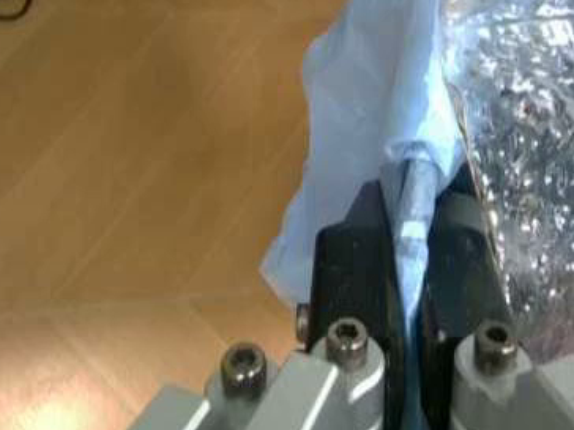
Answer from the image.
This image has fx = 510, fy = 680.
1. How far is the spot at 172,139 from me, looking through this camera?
~90.0 cm
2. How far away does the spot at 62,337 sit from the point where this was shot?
~80.8 cm
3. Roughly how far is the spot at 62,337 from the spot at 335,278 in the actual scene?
~80.4 cm
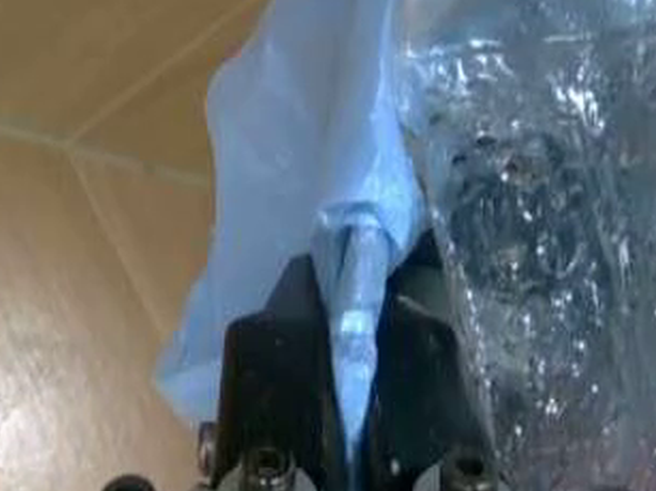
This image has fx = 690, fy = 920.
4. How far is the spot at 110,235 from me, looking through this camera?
~33.0 cm
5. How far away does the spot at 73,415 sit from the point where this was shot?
~30.9 cm
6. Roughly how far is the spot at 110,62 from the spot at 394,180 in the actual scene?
~27.1 cm
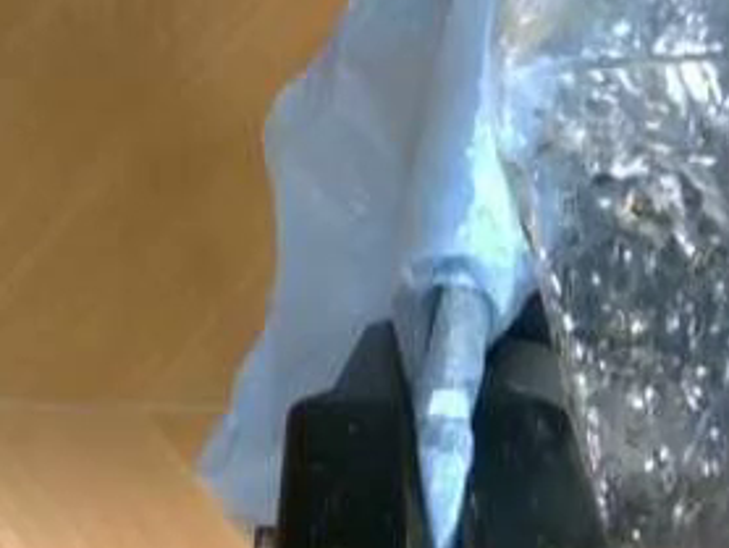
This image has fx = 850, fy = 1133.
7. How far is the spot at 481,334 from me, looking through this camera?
~9.9 cm
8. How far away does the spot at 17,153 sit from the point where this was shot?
~76.7 cm
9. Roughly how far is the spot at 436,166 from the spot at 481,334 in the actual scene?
~1.7 cm
